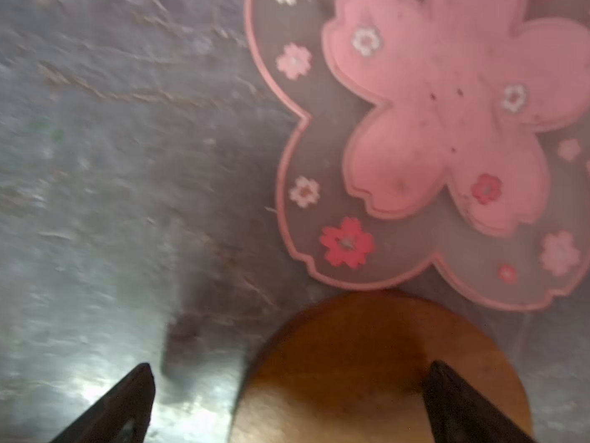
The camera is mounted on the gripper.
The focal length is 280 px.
Along the camera's viewing axis, the spot at pixel x=182, y=321 is 100 millimeters out.
The z-distance from the camera to the spot at pixel x=221, y=13 is 95 millimeters.
In this image, the depth of the spot at pixel x=325, y=166 is roughly 102 millimeters.
